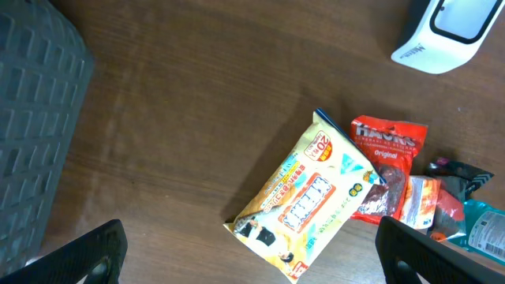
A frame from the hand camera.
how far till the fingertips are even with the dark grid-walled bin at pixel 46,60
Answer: 0.18 m
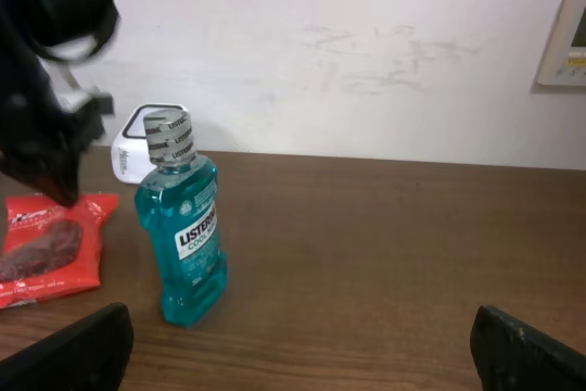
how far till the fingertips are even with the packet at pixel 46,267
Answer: 0.19 m
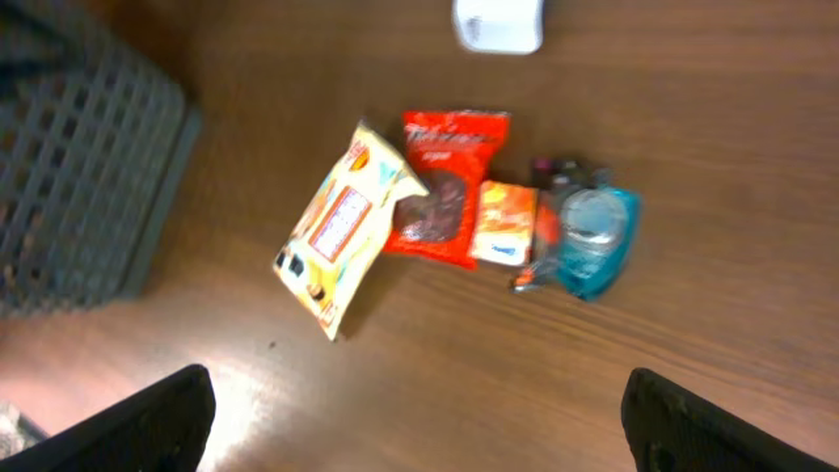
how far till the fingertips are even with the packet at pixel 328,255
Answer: 0.35 m
